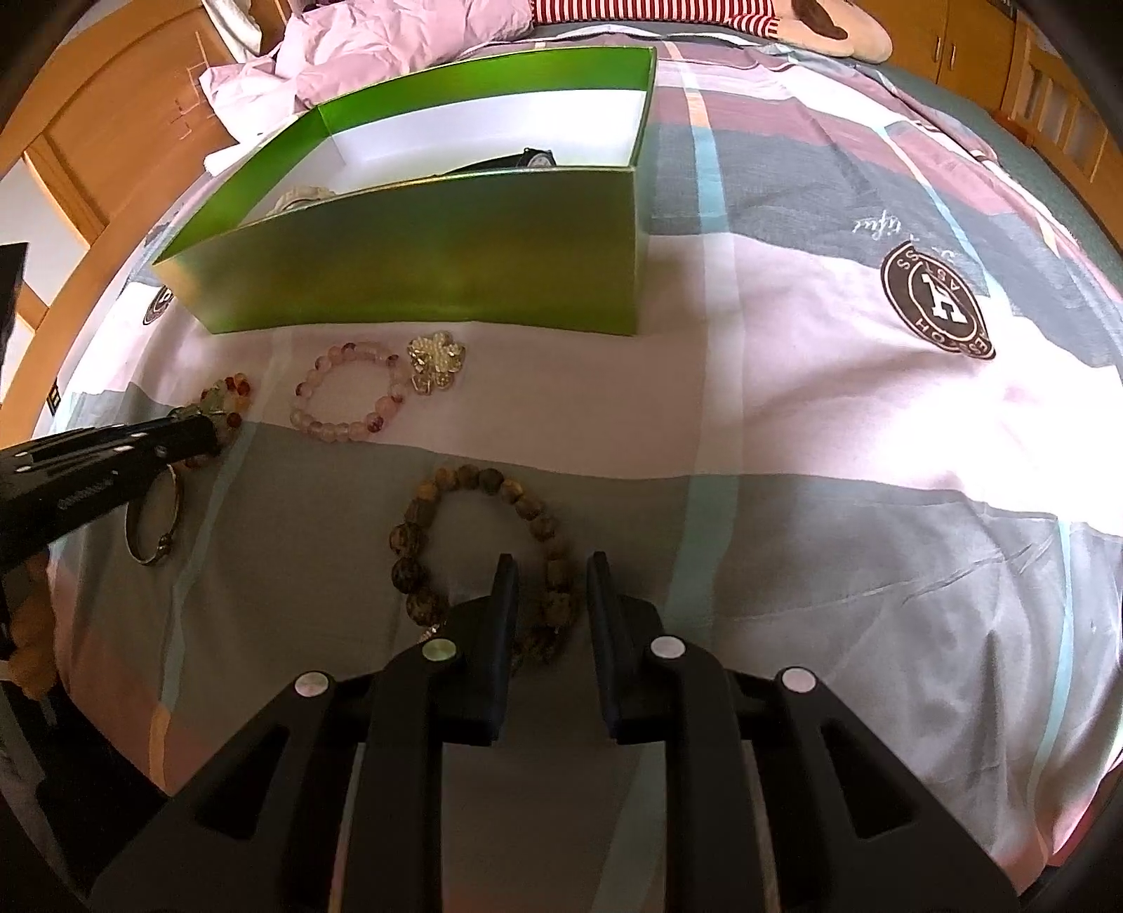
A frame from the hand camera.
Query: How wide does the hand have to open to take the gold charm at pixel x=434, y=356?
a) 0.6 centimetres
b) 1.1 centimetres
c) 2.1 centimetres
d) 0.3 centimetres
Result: c)
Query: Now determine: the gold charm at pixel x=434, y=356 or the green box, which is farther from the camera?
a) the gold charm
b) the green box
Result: a)
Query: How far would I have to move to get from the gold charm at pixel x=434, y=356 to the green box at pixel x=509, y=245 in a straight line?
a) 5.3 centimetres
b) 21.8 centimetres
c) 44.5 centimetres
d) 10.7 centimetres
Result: a)
